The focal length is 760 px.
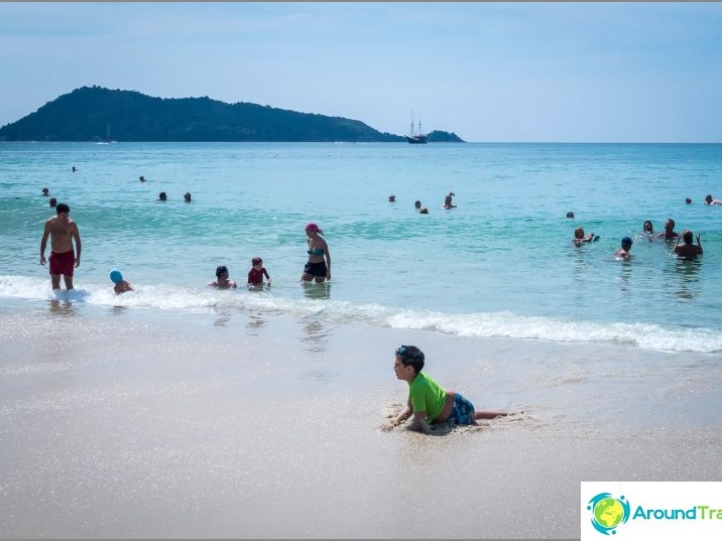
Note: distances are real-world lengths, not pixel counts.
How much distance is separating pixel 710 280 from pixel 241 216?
55.1 ft

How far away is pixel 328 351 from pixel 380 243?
1153 cm

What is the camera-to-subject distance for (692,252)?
55.0 ft

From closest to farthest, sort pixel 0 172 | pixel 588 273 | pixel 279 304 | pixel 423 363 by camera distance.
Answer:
pixel 423 363 → pixel 279 304 → pixel 588 273 → pixel 0 172

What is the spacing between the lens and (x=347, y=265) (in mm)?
16453

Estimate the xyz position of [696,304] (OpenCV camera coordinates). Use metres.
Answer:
(5.31, 0.54, 12.03)

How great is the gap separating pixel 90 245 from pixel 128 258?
9.99 feet

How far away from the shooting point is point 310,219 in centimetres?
2629

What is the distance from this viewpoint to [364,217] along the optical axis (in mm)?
26875

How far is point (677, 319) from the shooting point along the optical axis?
429 inches

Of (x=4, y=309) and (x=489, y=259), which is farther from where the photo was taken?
(x=489, y=259)

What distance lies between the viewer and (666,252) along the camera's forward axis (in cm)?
1792

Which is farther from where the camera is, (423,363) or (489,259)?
(489,259)

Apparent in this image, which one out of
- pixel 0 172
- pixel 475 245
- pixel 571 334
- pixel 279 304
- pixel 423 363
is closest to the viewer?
pixel 423 363

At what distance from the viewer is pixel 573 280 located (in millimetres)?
14373

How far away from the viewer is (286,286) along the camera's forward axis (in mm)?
13936

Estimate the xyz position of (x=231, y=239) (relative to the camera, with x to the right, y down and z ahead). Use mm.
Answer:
(-3603, -869, 21105)

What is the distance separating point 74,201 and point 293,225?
539 inches

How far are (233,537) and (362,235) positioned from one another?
17625mm

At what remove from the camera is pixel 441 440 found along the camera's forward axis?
239 inches

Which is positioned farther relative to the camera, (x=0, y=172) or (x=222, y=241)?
(x=0, y=172)

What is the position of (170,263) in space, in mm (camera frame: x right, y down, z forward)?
(-4186, -155, 16713)

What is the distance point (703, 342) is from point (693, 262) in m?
7.94
